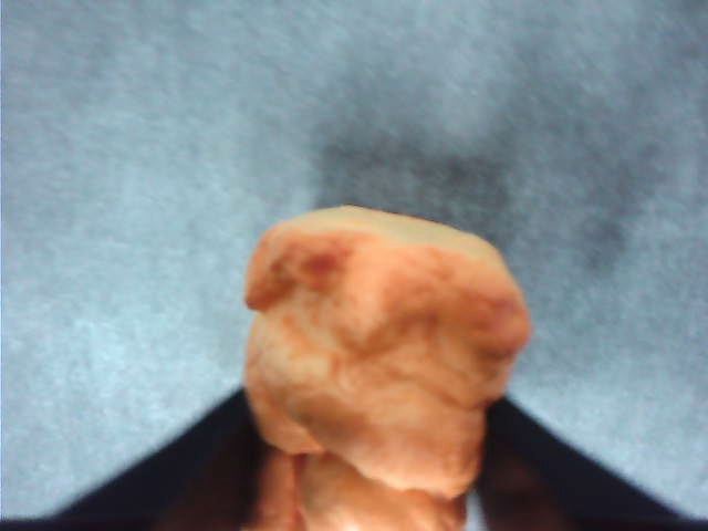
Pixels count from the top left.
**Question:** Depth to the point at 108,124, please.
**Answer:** about 5.0 inches

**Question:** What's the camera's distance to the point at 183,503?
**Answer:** about 2.8 inches

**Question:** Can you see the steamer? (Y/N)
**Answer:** N

